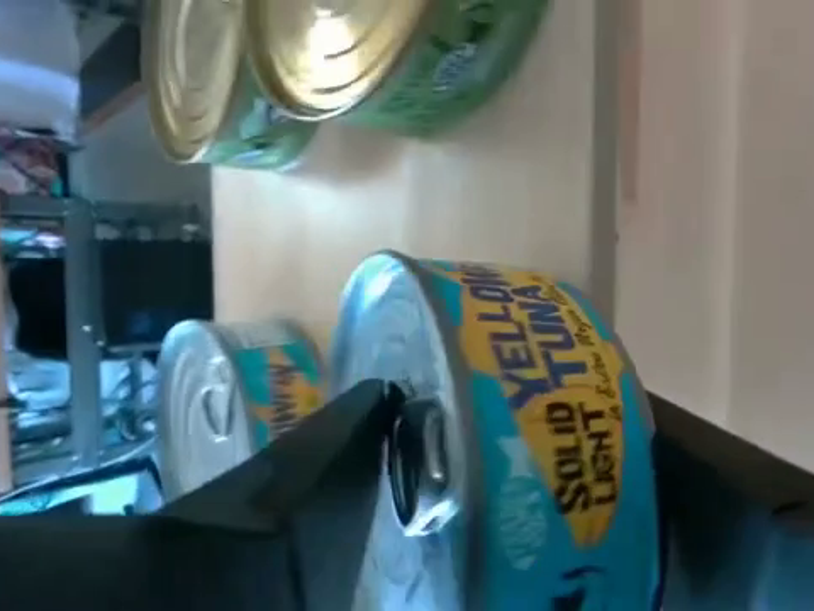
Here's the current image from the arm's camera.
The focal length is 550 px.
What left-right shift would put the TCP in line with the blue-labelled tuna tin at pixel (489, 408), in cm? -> left: 0.5
